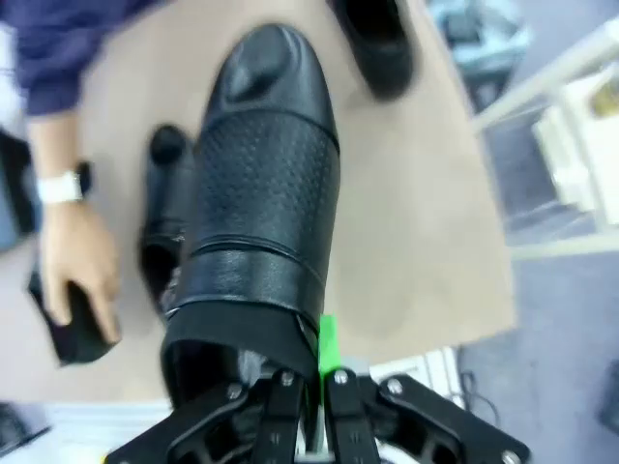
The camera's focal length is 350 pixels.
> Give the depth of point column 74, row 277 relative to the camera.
32.0 cm
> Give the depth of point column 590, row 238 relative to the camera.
60.6 cm
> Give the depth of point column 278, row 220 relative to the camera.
13.4 cm
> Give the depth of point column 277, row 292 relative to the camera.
12.3 cm
